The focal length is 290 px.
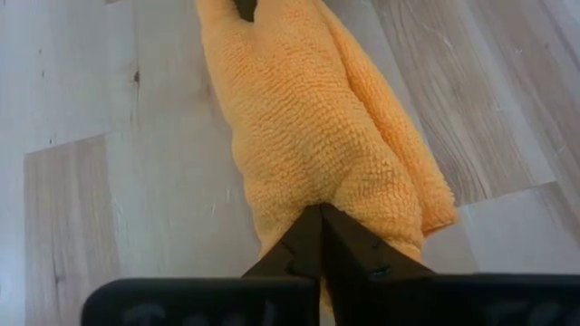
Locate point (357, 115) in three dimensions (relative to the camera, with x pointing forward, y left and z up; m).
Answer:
(0.101, -0.023, 0.017)

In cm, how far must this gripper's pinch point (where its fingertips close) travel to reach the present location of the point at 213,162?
5.1

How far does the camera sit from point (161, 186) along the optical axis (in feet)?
0.407

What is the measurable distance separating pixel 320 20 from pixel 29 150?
0.139 m

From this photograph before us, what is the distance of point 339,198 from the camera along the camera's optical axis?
0.098 metres

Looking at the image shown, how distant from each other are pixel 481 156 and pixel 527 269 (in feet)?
0.146

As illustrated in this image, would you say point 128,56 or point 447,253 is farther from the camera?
point 128,56

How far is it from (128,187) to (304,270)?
97 mm

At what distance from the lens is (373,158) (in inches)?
3.75

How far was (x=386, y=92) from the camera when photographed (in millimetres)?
112

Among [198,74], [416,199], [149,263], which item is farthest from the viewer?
[198,74]

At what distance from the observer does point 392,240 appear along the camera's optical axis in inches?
3.60

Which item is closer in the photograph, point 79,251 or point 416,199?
point 416,199

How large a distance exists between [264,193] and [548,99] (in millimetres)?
127

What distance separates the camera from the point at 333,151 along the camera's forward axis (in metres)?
0.097

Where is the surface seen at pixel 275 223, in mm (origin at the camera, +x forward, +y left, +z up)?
(102, 5, -20)

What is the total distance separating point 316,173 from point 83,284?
0.103 m

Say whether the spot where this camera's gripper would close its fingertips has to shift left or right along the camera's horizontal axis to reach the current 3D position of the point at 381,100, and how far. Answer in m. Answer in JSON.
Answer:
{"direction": "right", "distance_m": 0.024}

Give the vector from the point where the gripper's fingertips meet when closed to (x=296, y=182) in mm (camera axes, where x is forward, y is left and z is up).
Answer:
(-9, 9, 12)

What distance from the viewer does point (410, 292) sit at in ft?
0.142

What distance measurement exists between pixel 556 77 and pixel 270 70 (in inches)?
4.91

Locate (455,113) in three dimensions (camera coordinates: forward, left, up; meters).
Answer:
(0.125, -0.070, 0.022)

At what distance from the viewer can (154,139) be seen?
12.9cm

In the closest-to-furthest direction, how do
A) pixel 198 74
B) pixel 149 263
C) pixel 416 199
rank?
pixel 416 199, pixel 149 263, pixel 198 74

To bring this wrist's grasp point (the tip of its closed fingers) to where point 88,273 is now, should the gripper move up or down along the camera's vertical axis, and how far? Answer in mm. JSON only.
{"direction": "down", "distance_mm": 25}

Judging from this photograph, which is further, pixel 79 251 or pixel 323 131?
pixel 79 251

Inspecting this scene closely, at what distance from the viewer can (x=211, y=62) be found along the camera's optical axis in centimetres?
11.8
